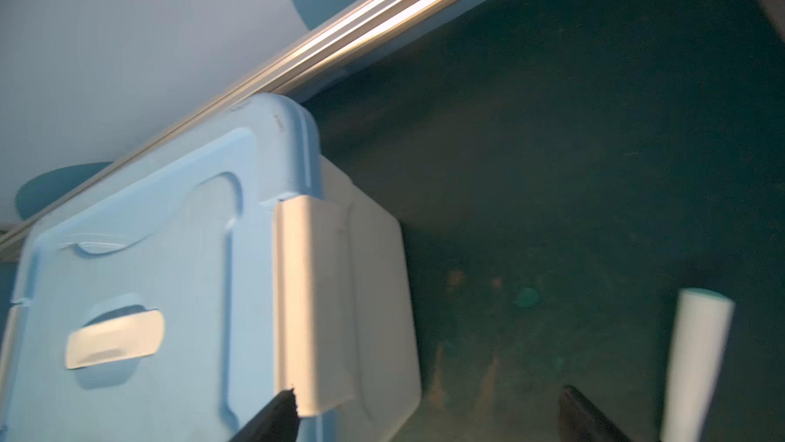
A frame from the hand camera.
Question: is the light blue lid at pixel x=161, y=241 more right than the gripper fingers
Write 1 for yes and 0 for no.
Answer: 0

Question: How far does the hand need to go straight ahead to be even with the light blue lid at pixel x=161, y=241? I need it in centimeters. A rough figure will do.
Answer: 11

